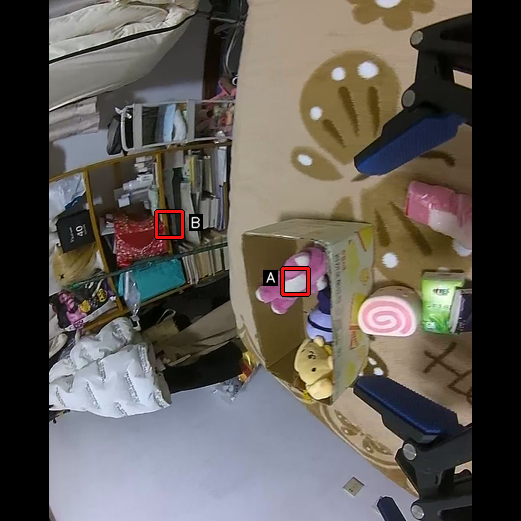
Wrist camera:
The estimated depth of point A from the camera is 35.2 centimetres.
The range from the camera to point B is 112.7 centimetres.
